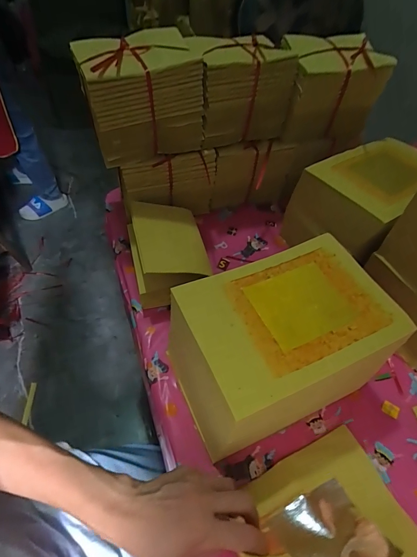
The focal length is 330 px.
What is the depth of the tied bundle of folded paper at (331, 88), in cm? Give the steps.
Edge pixels: (298, 62), (397, 62)
Physical span: about 18.0 cm
Span in the image = 397 - 298 = 99 px
Distance = focal length * physical span / span in the image = 330 * 18.0 / 99 = 60.0 cm
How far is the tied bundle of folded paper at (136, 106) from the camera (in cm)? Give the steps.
Edge pixels: (131, 33), (158, 155)
Physical span: about 18.8 cm
Span in the image = sqrt((158 - 131)^2 + (155 - 33)^2) = 125 px
Distance = focal length * physical span / span in the image = 330 * 18.8 / 125 = 49.6 cm
